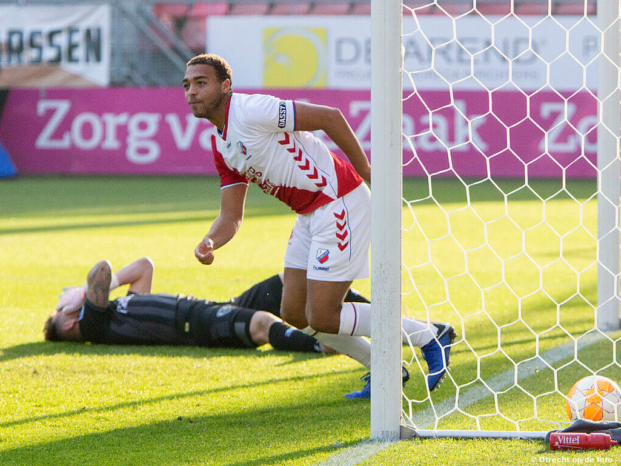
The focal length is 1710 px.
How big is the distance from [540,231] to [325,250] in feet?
35.6

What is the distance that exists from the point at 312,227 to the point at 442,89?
2415cm

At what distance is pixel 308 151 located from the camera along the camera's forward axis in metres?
7.58

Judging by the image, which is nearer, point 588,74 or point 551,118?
point 551,118

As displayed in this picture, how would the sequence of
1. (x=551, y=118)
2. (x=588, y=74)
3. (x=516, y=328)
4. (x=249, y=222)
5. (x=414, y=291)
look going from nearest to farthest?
(x=516, y=328) → (x=414, y=291) → (x=249, y=222) → (x=551, y=118) → (x=588, y=74)

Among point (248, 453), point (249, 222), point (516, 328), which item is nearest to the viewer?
point (248, 453)

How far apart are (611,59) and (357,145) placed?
2941 mm

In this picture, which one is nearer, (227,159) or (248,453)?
(248,453)

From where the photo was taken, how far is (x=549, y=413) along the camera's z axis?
690cm

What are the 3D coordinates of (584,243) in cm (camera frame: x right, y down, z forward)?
(261, 10, 1623)

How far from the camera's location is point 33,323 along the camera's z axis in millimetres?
10654

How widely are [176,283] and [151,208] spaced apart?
30.7ft

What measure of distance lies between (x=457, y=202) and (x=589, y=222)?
3.73 meters

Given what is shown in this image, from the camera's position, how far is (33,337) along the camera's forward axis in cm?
998

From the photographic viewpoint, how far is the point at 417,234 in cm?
1800

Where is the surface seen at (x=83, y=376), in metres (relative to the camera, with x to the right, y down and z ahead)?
(-1.10, 0.70, 8.32)

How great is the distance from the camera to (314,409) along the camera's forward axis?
23.6 feet

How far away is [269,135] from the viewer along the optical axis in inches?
289

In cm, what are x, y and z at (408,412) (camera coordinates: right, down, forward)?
(40, 74, 707)

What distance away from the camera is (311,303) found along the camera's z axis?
7.37 metres

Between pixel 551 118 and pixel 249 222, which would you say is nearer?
pixel 249 222

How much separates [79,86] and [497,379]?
2518 cm

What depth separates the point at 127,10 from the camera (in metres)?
37.6
